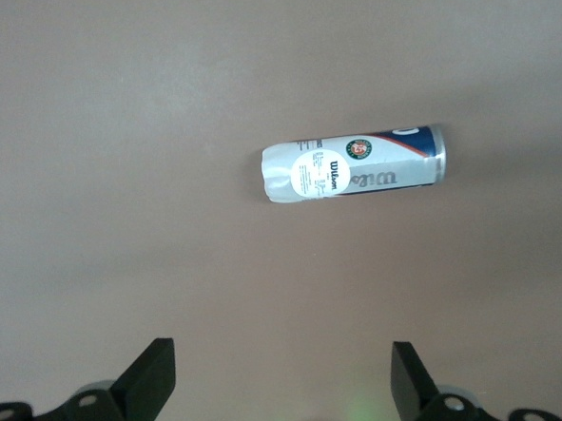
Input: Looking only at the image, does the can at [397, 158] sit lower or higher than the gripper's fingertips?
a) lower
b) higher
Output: b)
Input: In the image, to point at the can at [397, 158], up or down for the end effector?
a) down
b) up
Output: b)
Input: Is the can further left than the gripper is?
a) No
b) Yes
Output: a)
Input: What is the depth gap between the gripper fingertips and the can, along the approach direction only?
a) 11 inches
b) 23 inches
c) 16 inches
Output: a)
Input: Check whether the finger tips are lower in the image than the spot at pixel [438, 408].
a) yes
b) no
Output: b)
